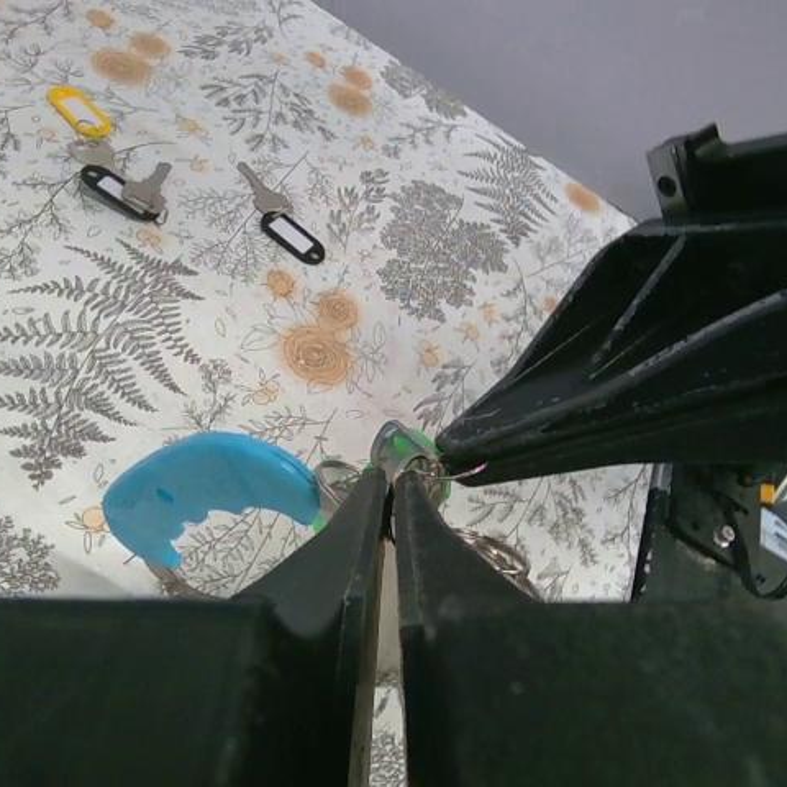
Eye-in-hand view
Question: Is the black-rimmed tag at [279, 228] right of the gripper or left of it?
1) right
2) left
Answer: 2)

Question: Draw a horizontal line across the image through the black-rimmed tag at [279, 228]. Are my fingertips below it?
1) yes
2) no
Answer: 1)

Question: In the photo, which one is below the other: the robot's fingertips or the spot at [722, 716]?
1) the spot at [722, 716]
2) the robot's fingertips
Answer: 1)

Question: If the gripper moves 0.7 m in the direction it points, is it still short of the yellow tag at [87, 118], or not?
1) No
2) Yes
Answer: 1)

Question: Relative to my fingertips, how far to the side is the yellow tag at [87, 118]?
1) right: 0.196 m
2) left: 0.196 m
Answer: 2)

